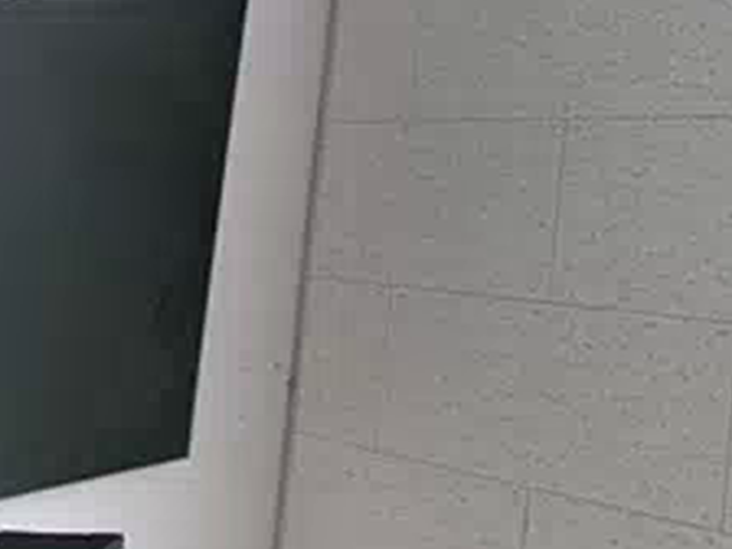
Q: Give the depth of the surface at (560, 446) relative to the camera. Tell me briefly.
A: Close to 1.064 meters.
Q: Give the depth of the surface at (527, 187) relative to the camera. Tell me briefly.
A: Close to 1.117 meters.
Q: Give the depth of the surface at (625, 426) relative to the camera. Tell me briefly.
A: Close to 1.007 meters.
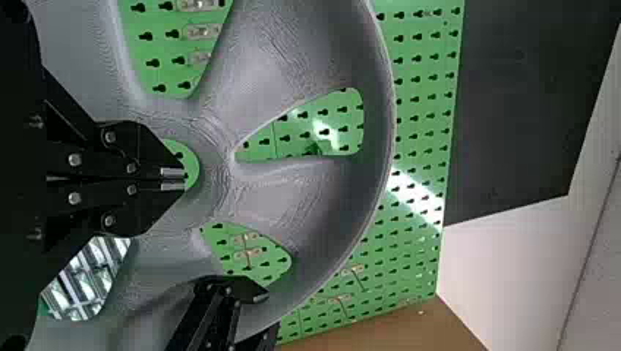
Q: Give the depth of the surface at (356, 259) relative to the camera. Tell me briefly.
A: Close to 0.958 meters.
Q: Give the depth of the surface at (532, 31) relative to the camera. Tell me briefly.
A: Close to 0.899 meters.
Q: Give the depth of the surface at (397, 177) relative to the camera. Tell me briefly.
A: Close to 0.887 meters.
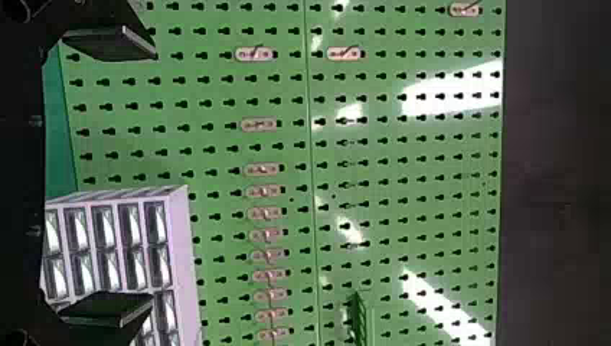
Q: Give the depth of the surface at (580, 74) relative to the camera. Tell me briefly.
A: Close to 0.865 meters.
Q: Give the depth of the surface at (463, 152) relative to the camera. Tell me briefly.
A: Close to 0.772 meters.
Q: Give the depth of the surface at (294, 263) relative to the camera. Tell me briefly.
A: Close to 0.734 meters.
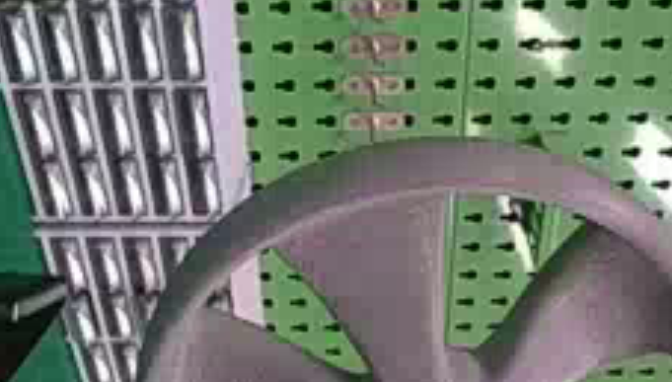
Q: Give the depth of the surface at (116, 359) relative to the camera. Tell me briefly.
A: Close to 0.821 meters.
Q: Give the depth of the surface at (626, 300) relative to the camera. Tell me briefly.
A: Close to 0.311 meters.
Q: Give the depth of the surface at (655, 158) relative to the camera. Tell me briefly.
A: Close to 0.833 meters.
